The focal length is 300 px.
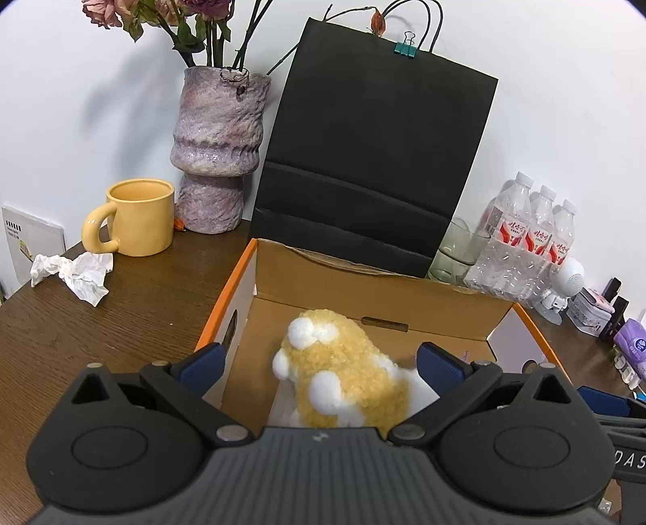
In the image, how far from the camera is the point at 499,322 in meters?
0.344

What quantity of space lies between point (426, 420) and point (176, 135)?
1.391ft

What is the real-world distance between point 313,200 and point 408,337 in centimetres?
20.6

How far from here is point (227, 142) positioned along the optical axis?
349 millimetres

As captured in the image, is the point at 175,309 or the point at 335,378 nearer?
the point at 335,378

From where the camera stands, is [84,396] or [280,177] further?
[280,177]

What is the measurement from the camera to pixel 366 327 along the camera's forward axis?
332 mm

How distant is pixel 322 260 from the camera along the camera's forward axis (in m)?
0.303

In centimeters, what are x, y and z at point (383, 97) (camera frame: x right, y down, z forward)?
(7.5, -20.8, 31.5)

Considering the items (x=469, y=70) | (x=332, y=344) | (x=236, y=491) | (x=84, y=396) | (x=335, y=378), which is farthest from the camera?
(x=469, y=70)

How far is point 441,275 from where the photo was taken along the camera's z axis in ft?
1.562

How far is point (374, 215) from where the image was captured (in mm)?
382

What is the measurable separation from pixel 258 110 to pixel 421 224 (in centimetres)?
26.7

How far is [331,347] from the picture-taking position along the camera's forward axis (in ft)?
0.500

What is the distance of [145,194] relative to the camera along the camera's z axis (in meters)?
0.365

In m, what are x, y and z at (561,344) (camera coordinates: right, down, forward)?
(0.444, 0.136, 0.413)

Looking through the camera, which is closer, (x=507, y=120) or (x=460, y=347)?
(x=460, y=347)

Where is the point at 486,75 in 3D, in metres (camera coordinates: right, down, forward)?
(0.202, -0.239, 0.271)

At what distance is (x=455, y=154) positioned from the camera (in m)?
0.328

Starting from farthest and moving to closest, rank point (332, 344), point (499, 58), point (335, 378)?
1. point (499, 58)
2. point (332, 344)
3. point (335, 378)

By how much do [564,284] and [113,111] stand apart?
0.960 metres

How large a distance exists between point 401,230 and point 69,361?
40.3cm

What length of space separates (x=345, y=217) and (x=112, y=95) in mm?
532
